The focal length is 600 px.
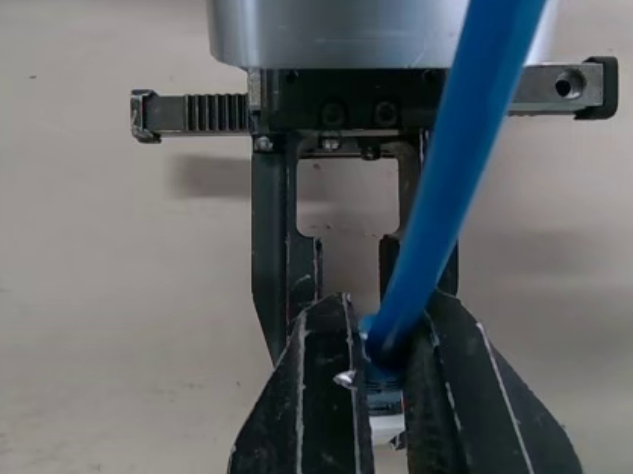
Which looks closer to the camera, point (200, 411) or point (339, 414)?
point (339, 414)

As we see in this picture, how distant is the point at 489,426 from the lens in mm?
64

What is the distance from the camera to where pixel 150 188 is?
0.159 meters

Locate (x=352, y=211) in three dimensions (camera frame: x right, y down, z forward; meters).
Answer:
(0.010, -0.007, 0.163)

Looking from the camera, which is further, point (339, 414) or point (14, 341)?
point (14, 341)

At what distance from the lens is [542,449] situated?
0.205 ft

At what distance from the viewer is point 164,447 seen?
0.453 feet

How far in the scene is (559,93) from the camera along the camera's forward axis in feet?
0.429

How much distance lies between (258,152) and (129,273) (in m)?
0.052

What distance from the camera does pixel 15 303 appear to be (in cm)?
14.5

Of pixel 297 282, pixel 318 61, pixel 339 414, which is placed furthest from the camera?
pixel 297 282

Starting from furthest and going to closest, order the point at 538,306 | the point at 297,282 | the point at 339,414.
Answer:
the point at 538,306, the point at 297,282, the point at 339,414

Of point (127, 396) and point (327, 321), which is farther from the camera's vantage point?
point (127, 396)

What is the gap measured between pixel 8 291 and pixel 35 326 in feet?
0.037

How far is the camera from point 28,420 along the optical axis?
0.136 metres

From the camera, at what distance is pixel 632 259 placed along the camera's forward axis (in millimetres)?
169

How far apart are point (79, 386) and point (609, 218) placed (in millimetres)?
150

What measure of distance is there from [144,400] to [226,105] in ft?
0.234

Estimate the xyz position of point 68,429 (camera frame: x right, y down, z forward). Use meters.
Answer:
(-0.057, 0.044, 0.137)

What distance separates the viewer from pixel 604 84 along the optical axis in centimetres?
13.0

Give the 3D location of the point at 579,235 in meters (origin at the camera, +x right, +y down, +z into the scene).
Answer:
(0.074, 0.000, 0.169)

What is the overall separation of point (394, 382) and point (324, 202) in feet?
0.269

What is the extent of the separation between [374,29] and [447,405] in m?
0.052
